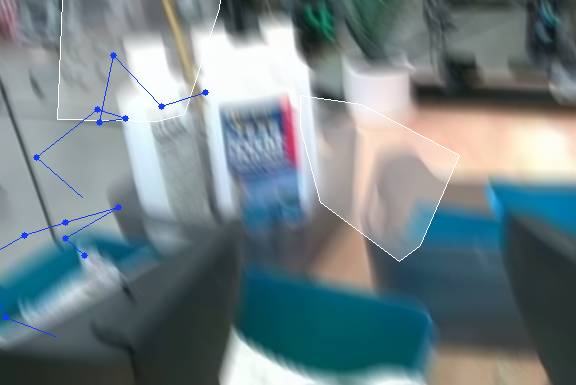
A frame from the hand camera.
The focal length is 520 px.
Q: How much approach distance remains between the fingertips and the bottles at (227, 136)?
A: Around 0.225 m
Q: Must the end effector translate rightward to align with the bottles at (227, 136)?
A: No
